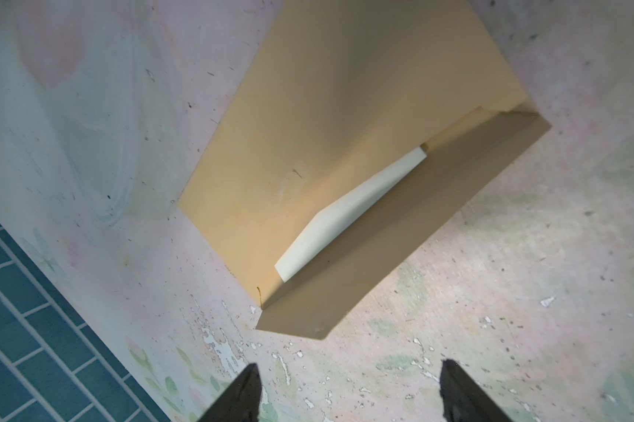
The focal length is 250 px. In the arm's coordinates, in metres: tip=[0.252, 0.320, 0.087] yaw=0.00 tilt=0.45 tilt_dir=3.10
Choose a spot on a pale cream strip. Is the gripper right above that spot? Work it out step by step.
Pale cream strip: pixel (352, 214)
Spot straight below the gripper: (396, 270)
Offset right in the image ≈ -0.028 m
Offset up in the image ≈ 0.031 m
Image right, in the arm's axes = (cos(yaw), sin(yaw)) = (cos(0.00), sin(0.00)) = (1.000, 0.000)
Image up, in the arm's axes = (-sin(yaw), cos(yaw)) = (0.000, 1.000)
Move = offset right × image right + offset up × image up = -0.028 × (1.000, 0.000) + 0.031 × (0.000, 1.000) = (-0.028, 0.031) m
New position = tip + move = (0.252, 0.320) + (-0.028, 0.031) = (0.224, 0.351) m
Distance to move = √((-0.028)² + 0.031²) = 0.042 m
Lined up (within 0.02 m)? 0.042 ≥ 0.02, so no
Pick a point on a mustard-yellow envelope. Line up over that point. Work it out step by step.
Mustard-yellow envelope: pixel (333, 115)
Spot straight below the gripper: (396, 270)
Offset right in the image ≈ -0.040 m
Offset up in the image ≈ 0.082 m
Image right, in the arm's axes = (cos(yaw), sin(yaw)) = (cos(0.00), sin(0.00)) = (1.000, 0.000)
Image up, in the arm's axes = (-sin(yaw), cos(yaw)) = (0.000, 1.000)
Move = offset right × image right + offset up × image up = -0.040 × (1.000, 0.000) + 0.082 × (0.000, 1.000) = (-0.040, 0.082) m
New position = tip + move = (0.252, 0.320) + (-0.040, 0.082) = (0.212, 0.402) m
Distance to move = √((-0.040)² + 0.082²) = 0.091 m
Lined up to begin with (within 0.02 m)? 0.091 ≥ 0.02, so no
